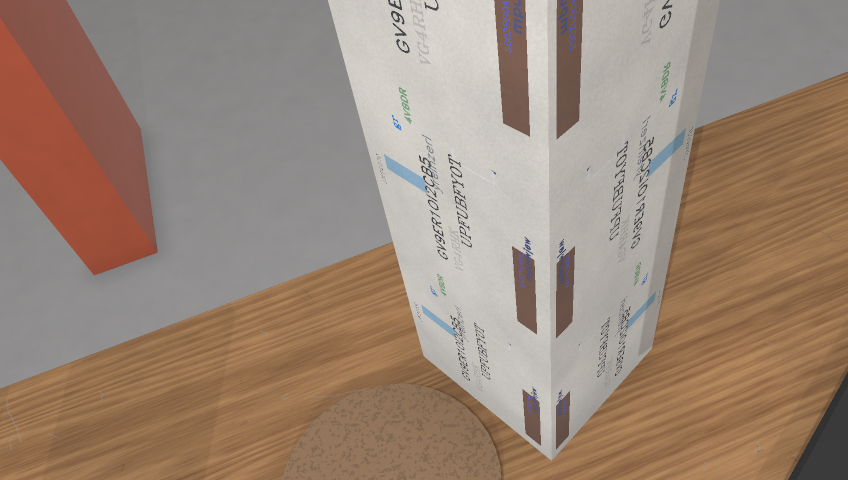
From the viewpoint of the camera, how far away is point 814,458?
246 mm

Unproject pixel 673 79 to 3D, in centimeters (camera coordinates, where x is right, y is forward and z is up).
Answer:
(6.3, 17.6, 4.1)

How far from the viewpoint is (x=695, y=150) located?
1.205 ft

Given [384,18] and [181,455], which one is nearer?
[384,18]

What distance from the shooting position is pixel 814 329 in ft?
0.951

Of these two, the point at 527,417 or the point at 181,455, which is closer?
the point at 527,417

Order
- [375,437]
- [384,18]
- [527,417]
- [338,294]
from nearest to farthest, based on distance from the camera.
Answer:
[384,18] → [527,417] → [375,437] → [338,294]

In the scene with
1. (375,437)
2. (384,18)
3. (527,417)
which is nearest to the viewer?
(384,18)

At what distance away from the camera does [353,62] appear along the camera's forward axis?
18.8 cm

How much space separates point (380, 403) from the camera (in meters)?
0.292

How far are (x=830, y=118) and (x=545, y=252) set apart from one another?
0.904 feet

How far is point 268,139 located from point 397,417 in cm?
142.0

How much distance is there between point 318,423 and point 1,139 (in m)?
1.109

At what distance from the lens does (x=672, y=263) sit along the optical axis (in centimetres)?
32.2

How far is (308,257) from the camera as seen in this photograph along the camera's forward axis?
53.79 inches

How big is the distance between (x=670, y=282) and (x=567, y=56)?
0.675 feet

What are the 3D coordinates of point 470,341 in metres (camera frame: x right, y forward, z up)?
(0.017, 0.253, -0.037)

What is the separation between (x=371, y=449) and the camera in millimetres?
279

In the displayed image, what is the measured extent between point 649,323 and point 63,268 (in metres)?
1.440

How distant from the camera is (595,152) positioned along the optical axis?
0.541ft

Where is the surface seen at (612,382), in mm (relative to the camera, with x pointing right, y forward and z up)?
(75, 276, -57)

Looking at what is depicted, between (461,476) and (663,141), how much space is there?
0.149m

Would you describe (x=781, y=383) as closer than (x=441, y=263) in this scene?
No
